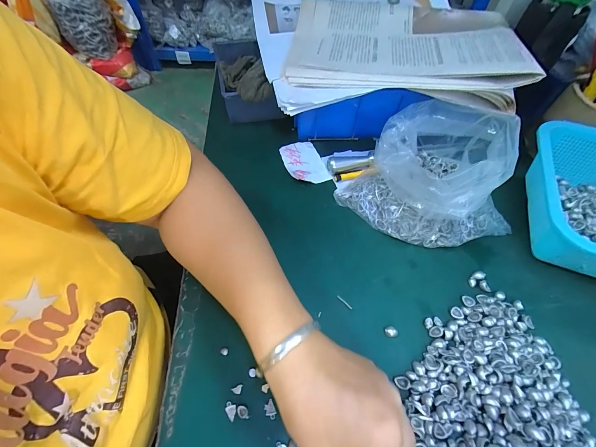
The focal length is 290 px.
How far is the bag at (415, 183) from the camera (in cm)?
32.2
